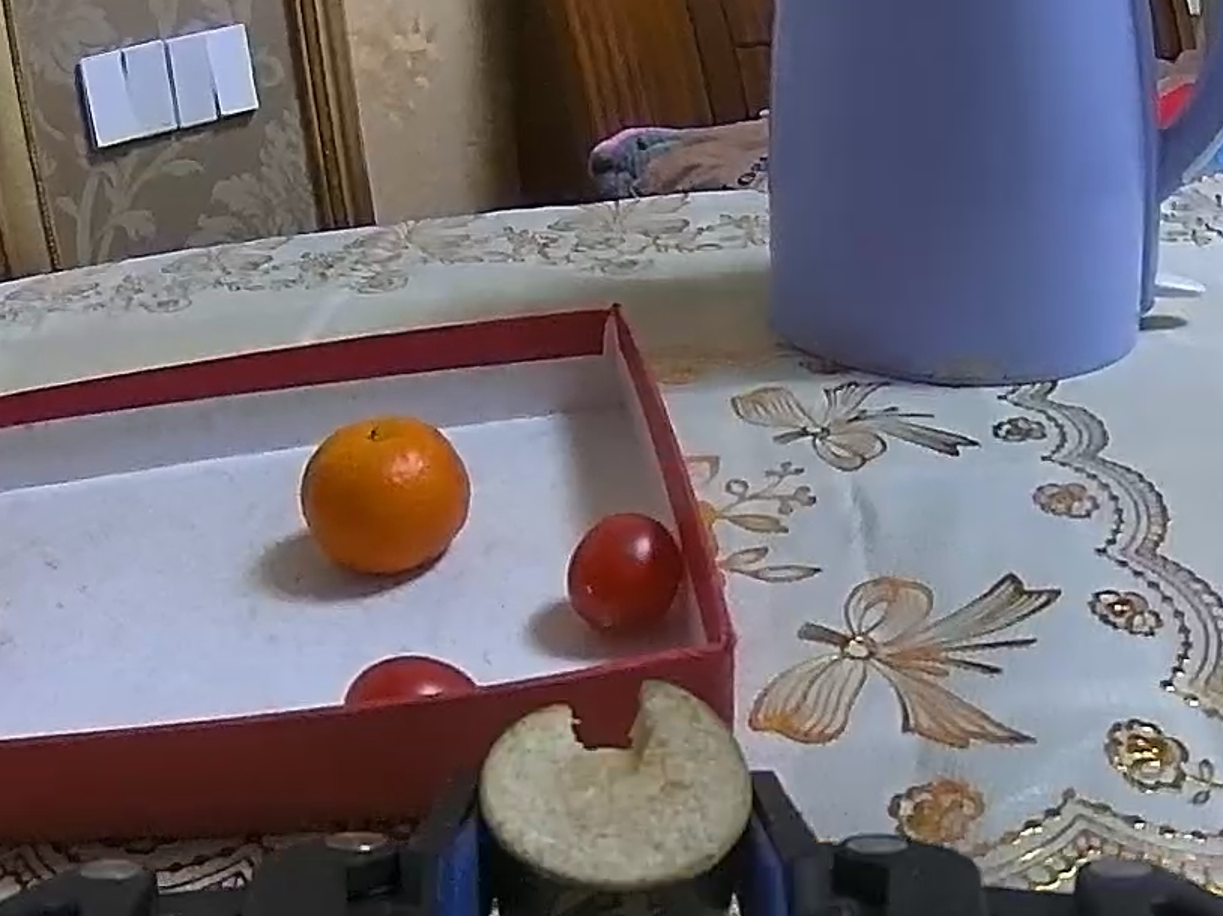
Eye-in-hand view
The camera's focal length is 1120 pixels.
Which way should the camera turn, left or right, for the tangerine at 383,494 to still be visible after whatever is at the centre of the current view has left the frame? Left.
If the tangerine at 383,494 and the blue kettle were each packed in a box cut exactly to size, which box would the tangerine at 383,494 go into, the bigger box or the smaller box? The smaller box.
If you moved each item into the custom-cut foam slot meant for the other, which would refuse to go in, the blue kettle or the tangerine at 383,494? The blue kettle.
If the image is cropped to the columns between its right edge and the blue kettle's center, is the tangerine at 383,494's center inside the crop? No.
